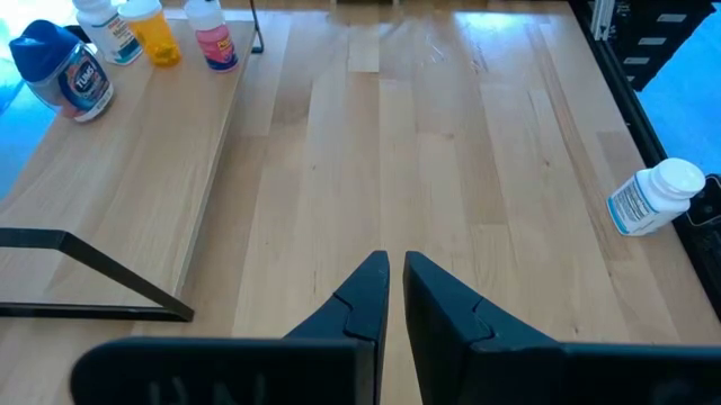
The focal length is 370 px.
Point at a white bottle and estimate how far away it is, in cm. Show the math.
Pixel: (652, 197)
Edges: (643, 170), (671, 222)
Apparent span = √((671 - 643)² + (222 - 170)²) = 59 px
Real span ≈ 5.8 cm
Distance from the camera = focal length × real span / apparent span = 370 × 5.8 / 59 = 36.4 cm
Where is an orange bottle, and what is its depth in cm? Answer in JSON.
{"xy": [152, 32], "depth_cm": 43.5}
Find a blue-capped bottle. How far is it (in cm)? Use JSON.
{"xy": [62, 73], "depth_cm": 36.6}
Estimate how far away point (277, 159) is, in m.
0.462
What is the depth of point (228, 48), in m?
0.450
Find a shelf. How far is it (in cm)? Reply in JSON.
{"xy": [113, 192], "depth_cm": 37.4}
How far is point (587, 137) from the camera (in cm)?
47.3
